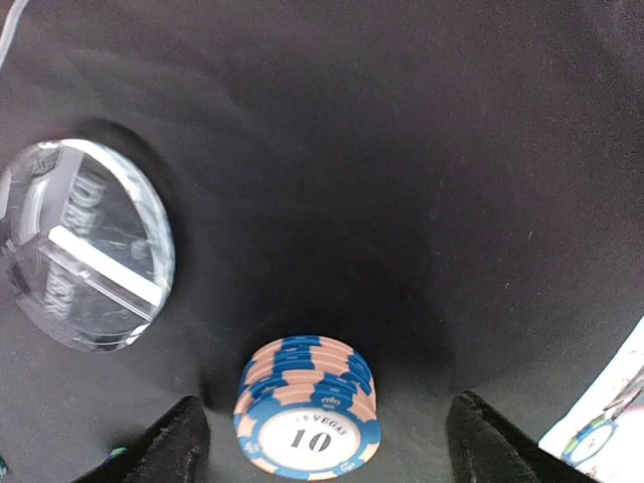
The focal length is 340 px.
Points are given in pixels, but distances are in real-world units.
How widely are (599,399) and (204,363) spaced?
0.168m

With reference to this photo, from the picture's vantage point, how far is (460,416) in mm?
90

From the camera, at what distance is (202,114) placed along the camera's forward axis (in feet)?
0.235

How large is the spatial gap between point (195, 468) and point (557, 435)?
0.499 ft

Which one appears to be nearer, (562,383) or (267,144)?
(267,144)

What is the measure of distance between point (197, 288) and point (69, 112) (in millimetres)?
59

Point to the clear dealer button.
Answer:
[81, 247]

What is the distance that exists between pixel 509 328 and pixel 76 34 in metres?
0.150

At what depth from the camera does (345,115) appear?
0.074 metres

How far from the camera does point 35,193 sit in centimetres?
7.2

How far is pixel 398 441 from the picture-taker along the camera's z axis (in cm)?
10.4

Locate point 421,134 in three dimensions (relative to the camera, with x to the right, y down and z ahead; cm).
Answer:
(2.3, -2.5, 7.5)

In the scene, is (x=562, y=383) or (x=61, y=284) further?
(x=562, y=383)

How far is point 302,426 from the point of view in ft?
0.263

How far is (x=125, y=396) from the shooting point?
9.5cm

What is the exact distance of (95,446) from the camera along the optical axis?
104mm

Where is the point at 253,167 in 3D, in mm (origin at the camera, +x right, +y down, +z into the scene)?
(-16, -16, 76)
